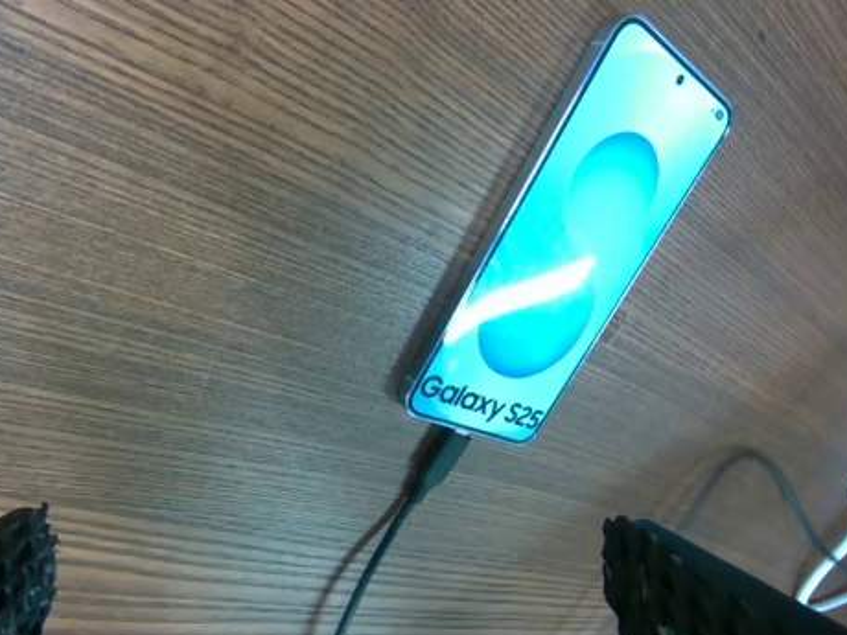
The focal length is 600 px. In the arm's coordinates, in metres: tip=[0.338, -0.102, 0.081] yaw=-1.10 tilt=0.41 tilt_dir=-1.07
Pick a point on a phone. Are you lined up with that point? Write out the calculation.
Phone: pixel (641, 122)
Going straight down, the gripper lands at: (210, 317)
Gap right in the picture ≈ 0.146 m
Gap up in the picture ≈ 0.050 m
Picture right, in the arm's axes = (cos(yaw), sin(yaw)) = (cos(-1.10), sin(-1.10)) = (0.454, -0.891)
Picture up, in the arm's axes = (-sin(yaw), cos(yaw)) = (0.891, 0.454)
Move = gap right × picture right + gap up × picture up = 0.146 × (0.454, -0.891) + 0.050 × (0.891, 0.454) = (0.111, -0.107) m
Target = tip + move = (0.338, -0.102) + (0.111, -0.107) = (0.449, -0.209) m
Distance to move = √(0.111² + (-0.107)²) = 0.154 m
Lined up (within 0.02 m)? 0.154 ≥ 0.02, so no
